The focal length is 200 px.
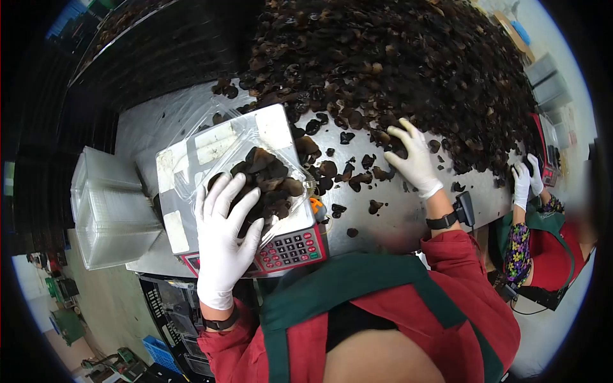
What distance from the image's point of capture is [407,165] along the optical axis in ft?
1.17

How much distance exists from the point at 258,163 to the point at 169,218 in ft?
0.75

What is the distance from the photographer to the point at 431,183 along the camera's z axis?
0.33 meters

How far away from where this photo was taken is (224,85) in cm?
43.5

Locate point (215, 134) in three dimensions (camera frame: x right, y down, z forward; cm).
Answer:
(-16.1, -9.8, 32.5)

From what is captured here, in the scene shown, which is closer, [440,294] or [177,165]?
[440,294]

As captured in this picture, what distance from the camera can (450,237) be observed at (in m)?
0.29

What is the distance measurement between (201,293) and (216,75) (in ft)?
1.66

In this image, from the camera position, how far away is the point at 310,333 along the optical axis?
0.620 ft

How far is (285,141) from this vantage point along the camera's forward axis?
1.042 feet

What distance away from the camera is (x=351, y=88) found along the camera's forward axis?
16.41 inches

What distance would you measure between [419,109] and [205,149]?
481 millimetres

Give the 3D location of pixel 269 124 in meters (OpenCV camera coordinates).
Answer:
(-0.058, -0.108, 0.321)

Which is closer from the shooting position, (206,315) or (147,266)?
(206,315)

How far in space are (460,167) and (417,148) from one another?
18.4 cm

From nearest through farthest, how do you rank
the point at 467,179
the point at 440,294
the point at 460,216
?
the point at 440,294 < the point at 460,216 < the point at 467,179

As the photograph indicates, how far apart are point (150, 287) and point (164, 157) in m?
0.53

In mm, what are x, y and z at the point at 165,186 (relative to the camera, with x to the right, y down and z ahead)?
(-280, -2, 327)

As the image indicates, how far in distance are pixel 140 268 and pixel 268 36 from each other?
0.78m

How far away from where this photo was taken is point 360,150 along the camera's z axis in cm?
42.1

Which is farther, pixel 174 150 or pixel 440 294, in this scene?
pixel 174 150

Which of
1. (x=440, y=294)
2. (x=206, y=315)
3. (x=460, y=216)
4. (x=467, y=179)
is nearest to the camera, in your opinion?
(x=440, y=294)

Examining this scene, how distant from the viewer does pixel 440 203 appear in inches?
12.51
